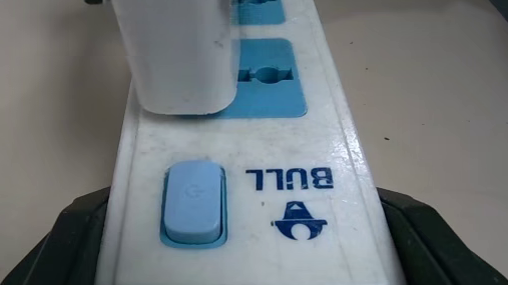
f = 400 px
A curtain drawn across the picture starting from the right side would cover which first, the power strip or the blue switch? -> the power strip
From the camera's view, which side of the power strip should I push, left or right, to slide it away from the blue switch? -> left
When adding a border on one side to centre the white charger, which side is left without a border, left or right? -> right
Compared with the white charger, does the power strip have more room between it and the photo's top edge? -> yes
